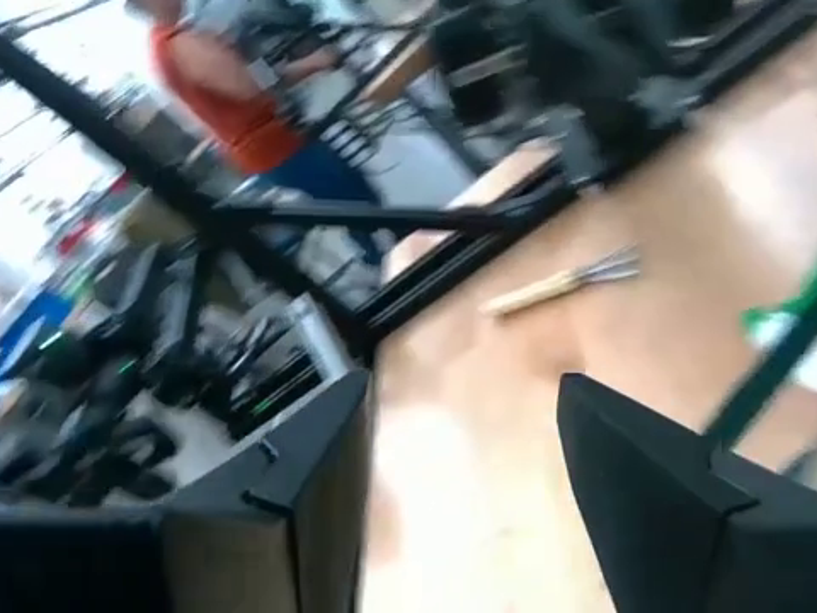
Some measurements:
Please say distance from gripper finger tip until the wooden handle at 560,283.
380 mm.
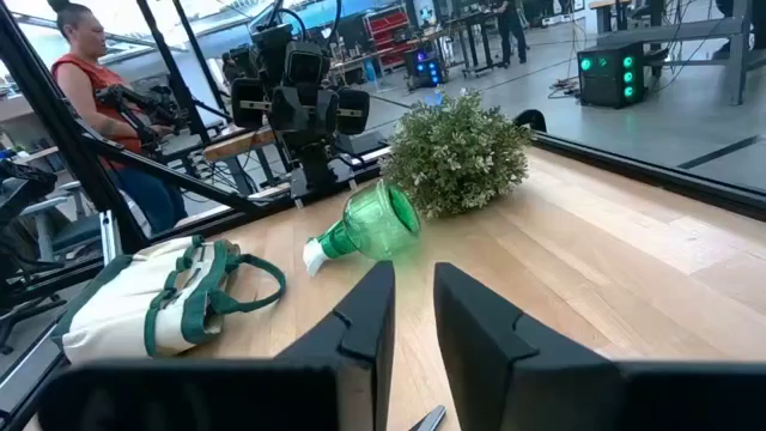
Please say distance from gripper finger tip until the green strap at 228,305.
361 mm.
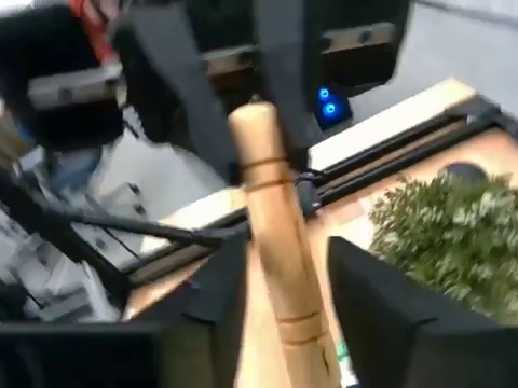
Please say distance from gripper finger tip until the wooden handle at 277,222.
13 mm.
